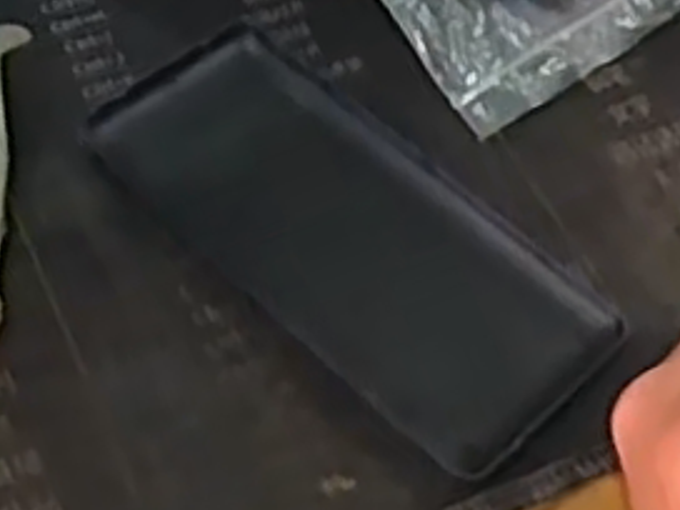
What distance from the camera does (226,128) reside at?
34.4cm

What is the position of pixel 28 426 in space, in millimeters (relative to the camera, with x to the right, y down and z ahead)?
(-64, 35, 300)

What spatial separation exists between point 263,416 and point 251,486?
16 millimetres

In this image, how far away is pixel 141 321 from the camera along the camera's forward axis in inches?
12.41

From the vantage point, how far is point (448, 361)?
304 millimetres

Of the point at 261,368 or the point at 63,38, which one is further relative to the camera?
the point at 63,38

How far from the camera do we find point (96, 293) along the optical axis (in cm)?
31.8

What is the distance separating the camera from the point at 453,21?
1.183 ft

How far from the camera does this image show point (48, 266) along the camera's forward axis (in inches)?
12.64

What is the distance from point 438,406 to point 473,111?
0.300ft

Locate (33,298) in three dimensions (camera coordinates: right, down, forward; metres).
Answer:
(-0.067, 0.009, 0.316)

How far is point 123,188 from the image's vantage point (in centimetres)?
33.3

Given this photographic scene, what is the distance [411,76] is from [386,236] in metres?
0.056

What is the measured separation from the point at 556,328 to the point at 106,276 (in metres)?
0.101

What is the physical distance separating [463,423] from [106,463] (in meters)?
0.074

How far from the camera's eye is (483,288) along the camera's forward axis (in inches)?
12.48

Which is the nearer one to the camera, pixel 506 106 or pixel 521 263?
pixel 521 263

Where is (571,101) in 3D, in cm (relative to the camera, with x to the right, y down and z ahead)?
(6.0, -4.0, 36.2)

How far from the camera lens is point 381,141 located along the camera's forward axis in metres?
0.342

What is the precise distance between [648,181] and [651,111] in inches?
0.92
